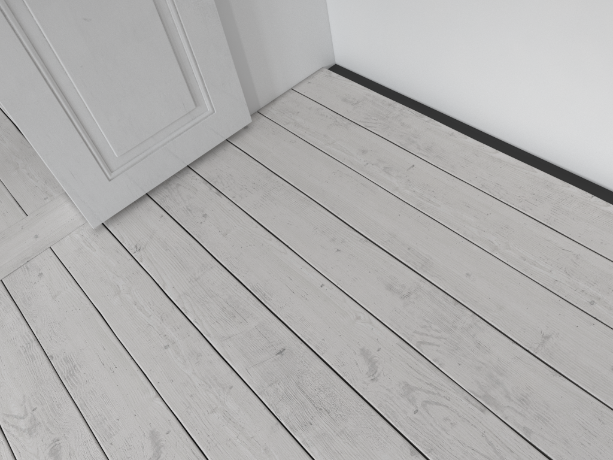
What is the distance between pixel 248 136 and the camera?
1923 millimetres

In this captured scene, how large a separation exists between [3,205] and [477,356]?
66.0 inches

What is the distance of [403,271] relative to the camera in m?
1.43

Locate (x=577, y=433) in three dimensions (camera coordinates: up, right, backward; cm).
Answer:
(-42, 56, -110)

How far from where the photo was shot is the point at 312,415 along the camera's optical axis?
48.1 inches

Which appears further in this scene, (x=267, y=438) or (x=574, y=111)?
(x=574, y=111)

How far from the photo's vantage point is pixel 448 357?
1.25 metres

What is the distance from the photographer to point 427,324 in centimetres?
132

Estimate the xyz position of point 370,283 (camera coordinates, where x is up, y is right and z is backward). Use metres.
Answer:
(-0.15, 0.17, -1.43)

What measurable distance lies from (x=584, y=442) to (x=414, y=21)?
1.28 meters

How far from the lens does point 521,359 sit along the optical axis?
122cm

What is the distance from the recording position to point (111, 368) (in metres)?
1.40

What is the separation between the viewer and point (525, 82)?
1514 millimetres

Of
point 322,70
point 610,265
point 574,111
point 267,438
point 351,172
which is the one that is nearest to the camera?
point 267,438

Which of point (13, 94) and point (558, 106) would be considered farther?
point (558, 106)

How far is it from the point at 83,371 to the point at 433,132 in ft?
4.21

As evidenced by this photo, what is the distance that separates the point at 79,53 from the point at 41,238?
67 centimetres

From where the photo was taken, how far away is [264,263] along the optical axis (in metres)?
1.53

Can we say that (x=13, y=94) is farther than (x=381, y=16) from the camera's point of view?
No

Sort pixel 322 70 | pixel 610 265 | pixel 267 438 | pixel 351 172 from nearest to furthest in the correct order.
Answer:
pixel 267 438
pixel 610 265
pixel 351 172
pixel 322 70

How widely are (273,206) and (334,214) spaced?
0.66ft

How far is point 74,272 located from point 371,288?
918mm

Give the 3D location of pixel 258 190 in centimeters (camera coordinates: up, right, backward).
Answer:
(12, -16, -173)
